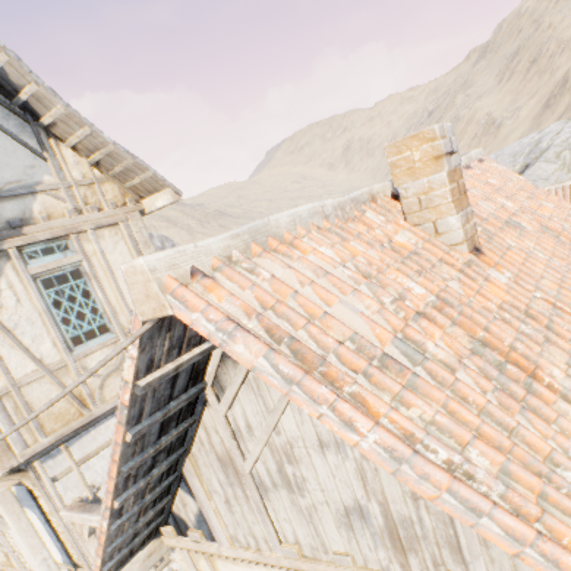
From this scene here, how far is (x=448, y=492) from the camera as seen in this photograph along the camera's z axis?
1958mm

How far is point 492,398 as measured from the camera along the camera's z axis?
8.71 feet

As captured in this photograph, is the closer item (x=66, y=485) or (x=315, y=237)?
(x=315, y=237)

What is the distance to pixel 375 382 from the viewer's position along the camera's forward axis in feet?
8.03

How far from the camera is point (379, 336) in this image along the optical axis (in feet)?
9.21

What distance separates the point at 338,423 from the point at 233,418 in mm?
1968

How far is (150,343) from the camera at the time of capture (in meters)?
2.92

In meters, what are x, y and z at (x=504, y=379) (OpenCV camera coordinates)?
(1.40, 0.60, 2.81)

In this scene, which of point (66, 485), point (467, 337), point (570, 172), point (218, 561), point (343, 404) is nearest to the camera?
point (343, 404)

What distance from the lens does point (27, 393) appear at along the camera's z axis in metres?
7.23

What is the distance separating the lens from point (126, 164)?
893 centimetres

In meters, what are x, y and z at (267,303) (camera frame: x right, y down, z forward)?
(-0.09, 0.12, 2.72)

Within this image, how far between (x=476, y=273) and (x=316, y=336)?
2.23 meters

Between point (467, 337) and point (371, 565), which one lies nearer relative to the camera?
point (467, 337)

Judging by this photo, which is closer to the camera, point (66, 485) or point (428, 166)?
point (428, 166)

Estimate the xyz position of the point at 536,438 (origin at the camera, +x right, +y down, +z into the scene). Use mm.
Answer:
(1416, 858, 2407)

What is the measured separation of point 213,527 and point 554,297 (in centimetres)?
411

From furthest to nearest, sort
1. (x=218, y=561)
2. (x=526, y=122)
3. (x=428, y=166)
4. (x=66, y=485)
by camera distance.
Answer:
(x=526, y=122)
(x=66, y=485)
(x=218, y=561)
(x=428, y=166)

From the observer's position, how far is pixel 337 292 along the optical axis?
311 cm

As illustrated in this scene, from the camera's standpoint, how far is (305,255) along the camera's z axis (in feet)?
11.1

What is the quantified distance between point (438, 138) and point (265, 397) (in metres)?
2.73

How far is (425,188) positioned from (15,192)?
643cm

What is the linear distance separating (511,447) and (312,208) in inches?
92.0
